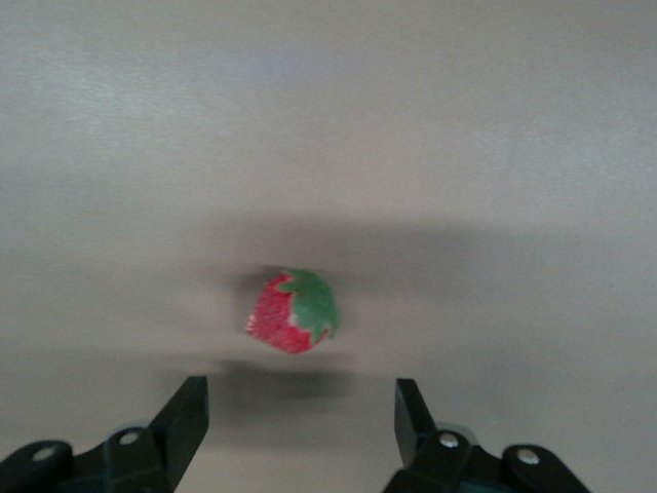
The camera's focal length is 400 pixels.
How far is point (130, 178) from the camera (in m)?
0.151
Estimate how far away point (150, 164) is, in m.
0.151
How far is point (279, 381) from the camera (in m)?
0.174
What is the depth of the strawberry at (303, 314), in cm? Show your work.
True span ≈ 3.2 cm
Opposite edges: (260, 294), (335, 330)
Span in pixels = √((335 − 260)² + (330 − 294)²) = 83 px
Depth = focal length × true span / span in pixels = 400 × 3.2 / 83 = 15.4 cm
